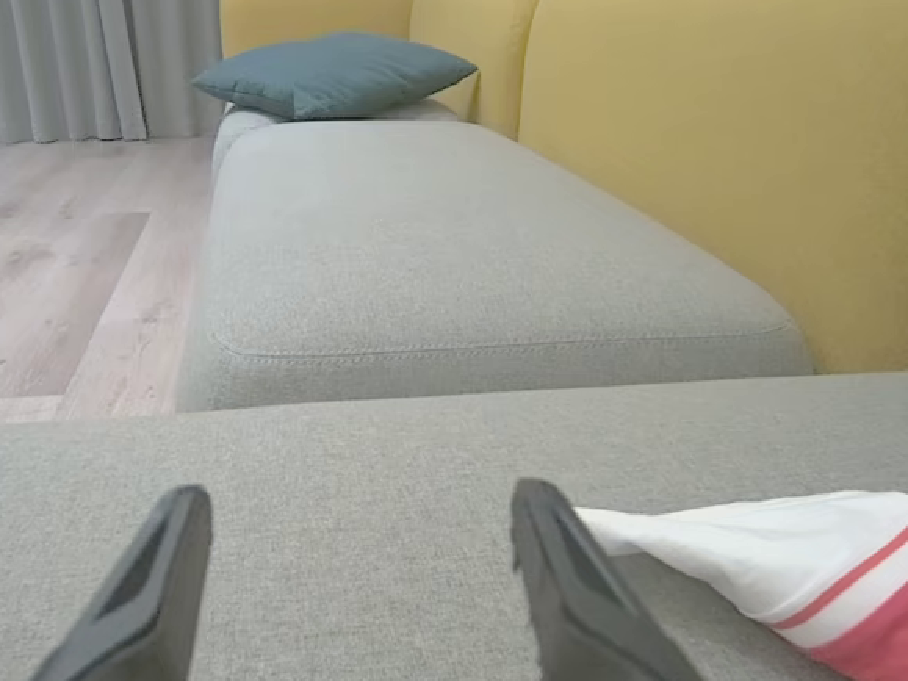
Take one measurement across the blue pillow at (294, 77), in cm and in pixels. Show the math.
True size ≈ 65.4 cm
Edges: (193, 83), (474, 69)
Size in pixels = sqrt((474 - 193)^2 + (83 - 69)^2) = 281 px
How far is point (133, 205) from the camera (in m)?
2.407
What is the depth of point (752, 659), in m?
0.265
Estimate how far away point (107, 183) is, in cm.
268.6
